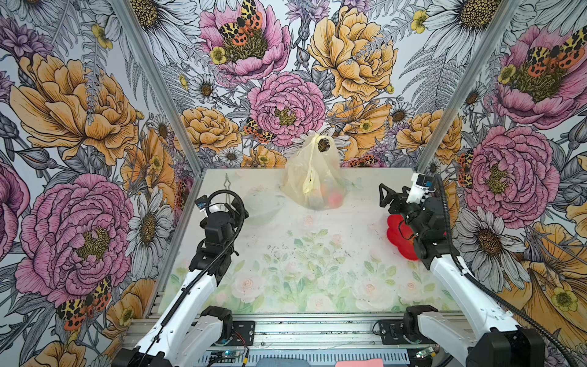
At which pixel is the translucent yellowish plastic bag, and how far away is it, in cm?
(314, 178), 93.1 cm
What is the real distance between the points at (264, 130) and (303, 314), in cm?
79.5
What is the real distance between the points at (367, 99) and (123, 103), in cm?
89.4
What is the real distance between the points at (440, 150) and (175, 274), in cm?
127.4
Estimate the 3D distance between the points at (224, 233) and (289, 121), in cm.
64.8
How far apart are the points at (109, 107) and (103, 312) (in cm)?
59.7
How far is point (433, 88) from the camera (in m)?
0.948
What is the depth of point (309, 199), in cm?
100.7
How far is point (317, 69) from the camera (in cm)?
89.4
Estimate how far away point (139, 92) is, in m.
0.819
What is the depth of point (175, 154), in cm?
106.0
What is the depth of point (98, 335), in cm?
65.1
